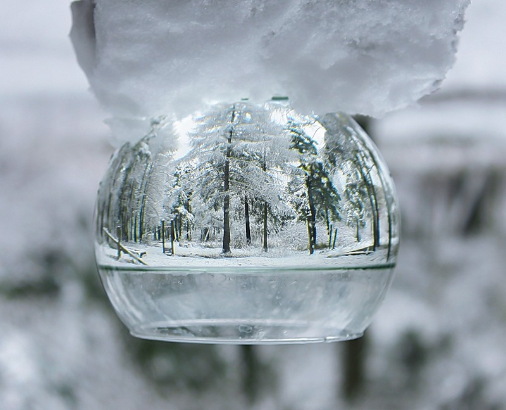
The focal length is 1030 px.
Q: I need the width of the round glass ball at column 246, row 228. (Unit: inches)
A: 3.9 in
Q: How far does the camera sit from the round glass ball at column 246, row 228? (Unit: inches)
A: 12.7 in
